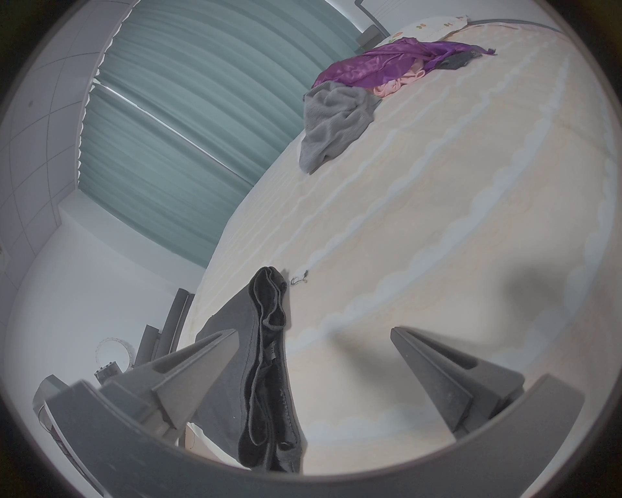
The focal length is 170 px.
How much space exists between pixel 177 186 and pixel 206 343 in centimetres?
208.3

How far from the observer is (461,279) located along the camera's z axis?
75mm

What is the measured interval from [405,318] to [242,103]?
5.527 ft

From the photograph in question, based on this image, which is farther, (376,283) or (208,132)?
(208,132)

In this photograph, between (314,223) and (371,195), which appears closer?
(371,195)

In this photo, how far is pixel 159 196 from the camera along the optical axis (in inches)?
57.93

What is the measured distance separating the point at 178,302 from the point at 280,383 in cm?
252.2

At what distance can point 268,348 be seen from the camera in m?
0.15

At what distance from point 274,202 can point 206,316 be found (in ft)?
1.31

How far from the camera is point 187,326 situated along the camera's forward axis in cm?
63.5

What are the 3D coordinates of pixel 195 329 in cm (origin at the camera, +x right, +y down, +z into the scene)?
(-40.0, 27.7, 47.9)

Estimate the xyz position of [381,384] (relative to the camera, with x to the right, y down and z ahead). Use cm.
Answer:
(4.2, 8.0, 7.8)

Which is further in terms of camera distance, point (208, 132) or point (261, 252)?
point (208, 132)

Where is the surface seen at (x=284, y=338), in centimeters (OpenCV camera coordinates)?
(-2.6, 9.0, 15.7)

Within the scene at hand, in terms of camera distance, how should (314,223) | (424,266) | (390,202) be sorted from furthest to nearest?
1. (314,223)
2. (390,202)
3. (424,266)

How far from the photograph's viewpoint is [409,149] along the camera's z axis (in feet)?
0.50

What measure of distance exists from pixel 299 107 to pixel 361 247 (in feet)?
5.03

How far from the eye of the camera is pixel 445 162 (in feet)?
0.37

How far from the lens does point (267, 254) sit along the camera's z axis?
300 millimetres

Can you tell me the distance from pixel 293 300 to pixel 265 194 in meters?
0.55

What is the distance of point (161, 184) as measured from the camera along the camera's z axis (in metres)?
1.39

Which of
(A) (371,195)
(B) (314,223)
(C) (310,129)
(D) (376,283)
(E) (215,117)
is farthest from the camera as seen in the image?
(E) (215,117)

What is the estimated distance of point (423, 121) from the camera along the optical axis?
0.15 m
